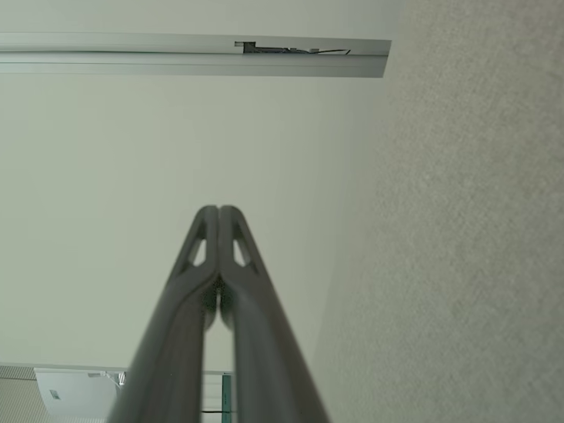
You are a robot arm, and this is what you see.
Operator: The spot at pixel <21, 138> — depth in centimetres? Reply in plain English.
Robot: In this image, the depth of the spot at pixel <21, 138> is roughly 66.7 centimeters.
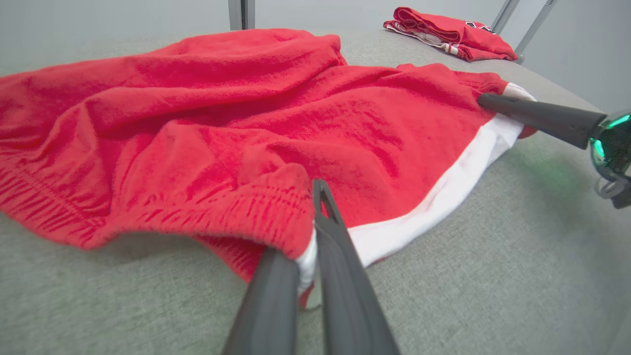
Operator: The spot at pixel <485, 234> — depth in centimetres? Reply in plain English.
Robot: In this image, the depth of the spot at pixel <485, 234> is roughly 15.6 centimeters.
